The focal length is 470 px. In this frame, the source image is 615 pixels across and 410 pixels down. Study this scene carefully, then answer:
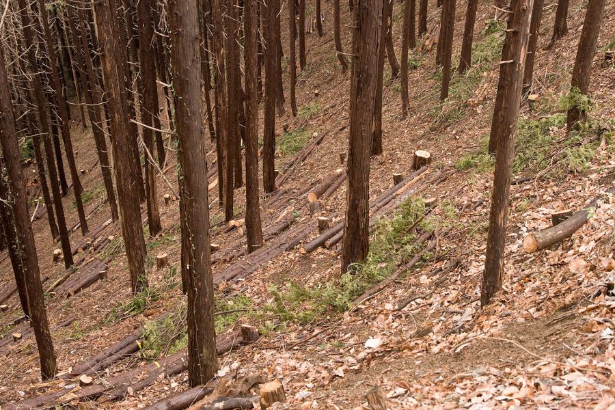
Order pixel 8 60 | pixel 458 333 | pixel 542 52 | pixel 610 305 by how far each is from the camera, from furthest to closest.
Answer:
1. pixel 8 60
2. pixel 542 52
3. pixel 458 333
4. pixel 610 305

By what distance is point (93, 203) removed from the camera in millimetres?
21719

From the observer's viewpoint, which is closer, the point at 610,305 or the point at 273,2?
the point at 610,305

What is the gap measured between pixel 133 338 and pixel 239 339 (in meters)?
2.56

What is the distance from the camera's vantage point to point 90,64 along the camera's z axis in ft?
46.2

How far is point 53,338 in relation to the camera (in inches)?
406

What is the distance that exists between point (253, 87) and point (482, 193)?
5431mm

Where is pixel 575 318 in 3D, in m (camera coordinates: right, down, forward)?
(2.57, 1.08, 4.47)

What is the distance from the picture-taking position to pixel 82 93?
3562 centimetres

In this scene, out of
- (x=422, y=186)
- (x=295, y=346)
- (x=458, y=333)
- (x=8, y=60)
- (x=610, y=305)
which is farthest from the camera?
(x=8, y=60)

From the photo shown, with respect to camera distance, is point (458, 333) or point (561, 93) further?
point (561, 93)

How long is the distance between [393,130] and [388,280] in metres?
7.90

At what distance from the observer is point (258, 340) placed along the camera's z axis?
7.20 m

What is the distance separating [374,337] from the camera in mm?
6043

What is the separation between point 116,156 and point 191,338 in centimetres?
554

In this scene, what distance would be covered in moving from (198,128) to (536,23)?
8.50 m

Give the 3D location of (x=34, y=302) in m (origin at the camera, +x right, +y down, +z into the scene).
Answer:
(-4.63, 1.65, 7.91)

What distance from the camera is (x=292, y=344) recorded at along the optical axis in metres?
6.61

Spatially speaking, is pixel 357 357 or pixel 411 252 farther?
pixel 411 252

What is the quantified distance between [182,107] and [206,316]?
104 inches

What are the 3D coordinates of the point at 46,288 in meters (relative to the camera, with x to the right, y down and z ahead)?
(-8.07, 2.58, 14.41)

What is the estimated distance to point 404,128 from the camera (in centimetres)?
1395

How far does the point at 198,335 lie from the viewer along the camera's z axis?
609 centimetres
